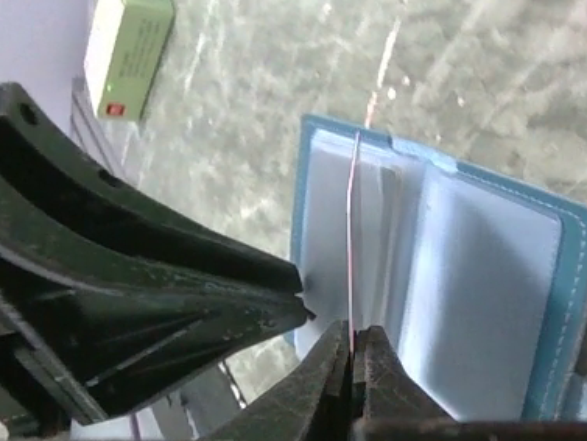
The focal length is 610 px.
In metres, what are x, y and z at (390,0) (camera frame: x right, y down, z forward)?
(0.034, -0.077, 0.218)

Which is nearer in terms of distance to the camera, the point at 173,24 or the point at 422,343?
the point at 422,343

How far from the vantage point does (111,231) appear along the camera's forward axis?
0.697ft

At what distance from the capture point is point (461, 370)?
0.169 meters

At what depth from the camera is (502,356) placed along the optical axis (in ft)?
0.500

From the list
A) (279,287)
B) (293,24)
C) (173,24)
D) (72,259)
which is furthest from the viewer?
(173,24)

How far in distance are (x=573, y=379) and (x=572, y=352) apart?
1.3cm

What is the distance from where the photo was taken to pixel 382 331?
13.3 centimetres

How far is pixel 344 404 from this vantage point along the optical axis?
9.4 cm

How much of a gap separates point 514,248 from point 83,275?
0.120m

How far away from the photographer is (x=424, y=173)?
0.613 ft

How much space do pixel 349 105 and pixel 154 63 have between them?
9.84 inches

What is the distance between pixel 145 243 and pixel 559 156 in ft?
0.449

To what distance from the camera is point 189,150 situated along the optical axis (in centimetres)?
40.9

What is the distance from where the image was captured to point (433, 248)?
18.2 centimetres

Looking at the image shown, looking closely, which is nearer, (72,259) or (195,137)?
(72,259)

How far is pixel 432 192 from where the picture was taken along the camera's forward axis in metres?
0.183

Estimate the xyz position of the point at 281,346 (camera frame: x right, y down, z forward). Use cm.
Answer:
(-0.6, 6.2, 30.0)

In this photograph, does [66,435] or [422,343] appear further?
[66,435]

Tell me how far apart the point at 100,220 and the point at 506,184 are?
0.130 metres

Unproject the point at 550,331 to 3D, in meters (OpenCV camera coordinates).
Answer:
(0.061, 0.026, 0.137)

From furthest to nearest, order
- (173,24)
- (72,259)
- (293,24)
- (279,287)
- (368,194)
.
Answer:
1. (173,24)
2. (293,24)
3. (279,287)
4. (368,194)
5. (72,259)

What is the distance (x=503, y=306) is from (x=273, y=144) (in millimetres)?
173
